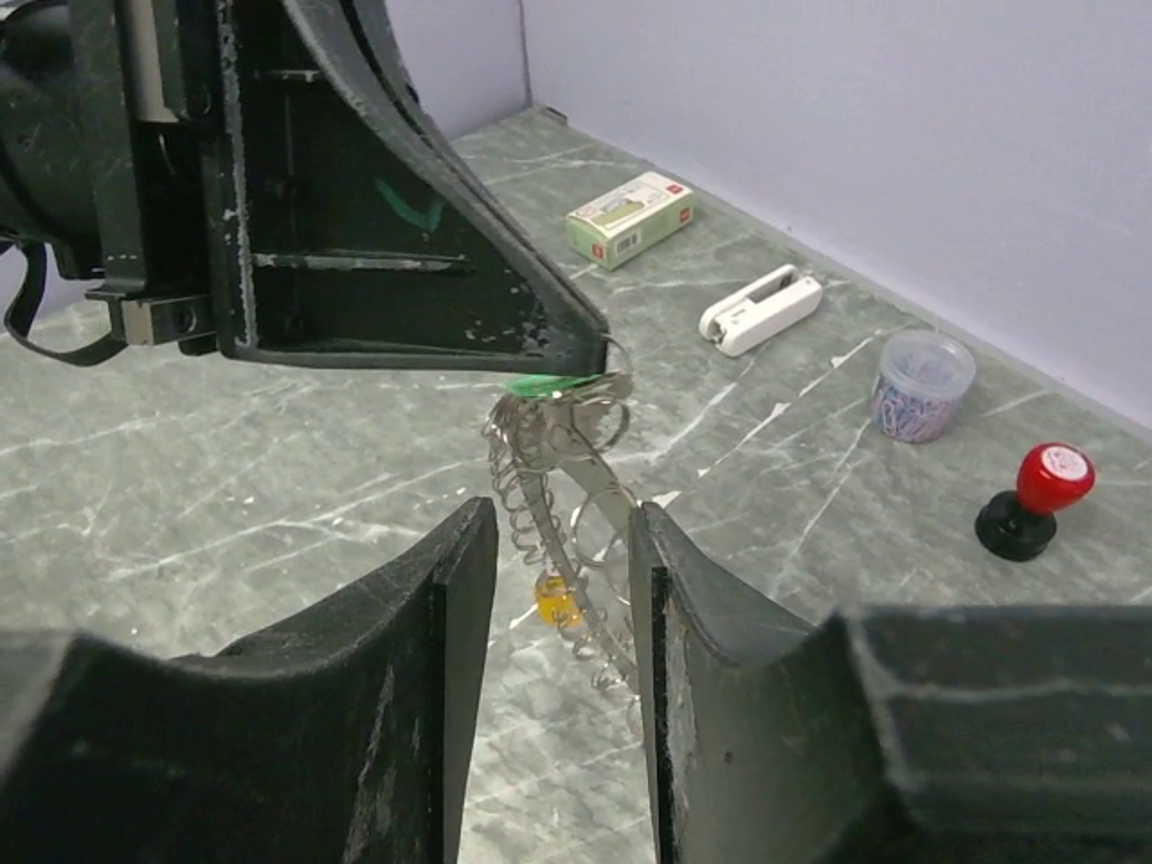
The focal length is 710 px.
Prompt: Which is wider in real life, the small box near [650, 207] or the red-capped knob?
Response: small box

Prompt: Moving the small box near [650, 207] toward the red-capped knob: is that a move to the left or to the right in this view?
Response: right

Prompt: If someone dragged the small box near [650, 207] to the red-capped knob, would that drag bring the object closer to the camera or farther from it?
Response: closer

